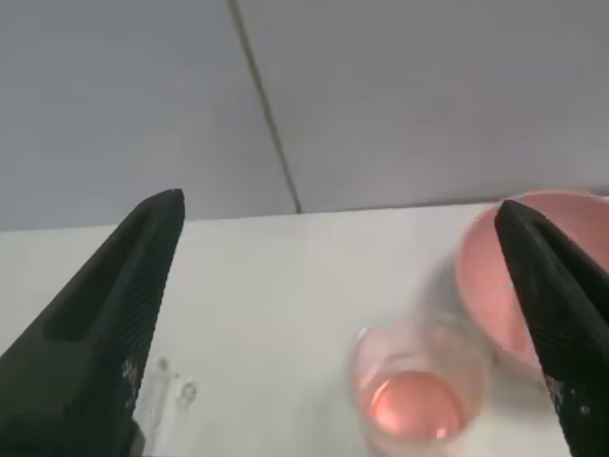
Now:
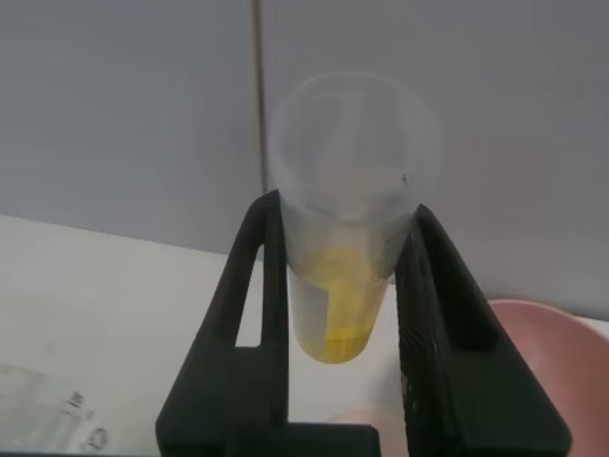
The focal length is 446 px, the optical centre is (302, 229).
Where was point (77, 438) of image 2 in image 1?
[172, 395]
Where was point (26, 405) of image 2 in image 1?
hidden
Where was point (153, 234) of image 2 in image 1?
[192, 214]
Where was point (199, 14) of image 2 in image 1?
[175, 4]
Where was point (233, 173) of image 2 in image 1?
[245, 140]
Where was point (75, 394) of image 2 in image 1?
[161, 361]
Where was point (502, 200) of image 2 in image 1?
[499, 101]
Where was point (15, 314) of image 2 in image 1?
hidden
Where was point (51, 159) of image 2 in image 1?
[87, 168]
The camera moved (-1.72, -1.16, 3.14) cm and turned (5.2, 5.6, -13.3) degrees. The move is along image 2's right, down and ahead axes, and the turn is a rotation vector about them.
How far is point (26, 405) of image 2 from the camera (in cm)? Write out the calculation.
Same point in image 1: hidden, so can't triangulate
Estimated depth: about 34.2 cm
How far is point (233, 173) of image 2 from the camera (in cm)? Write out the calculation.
Same point in image 1: (245, 140)
Lens distortion: small
Without the rotation = (245, 140) rotated by (-5.2, -5.6, 13.3) degrees = (219, 164)
Disparity in x = 219 - 233 = -14 px
Pixels from centre = 219 - 302 = -83 px
Depth = (focal length * move right - pixels from centre * move ahead) / disparity = (446 * (-1.72) - (-83) * 3.14) / (-14) = (-767.12 - (-260.62)) / (-14) = -506.5 / (-14) = 36.2 cm
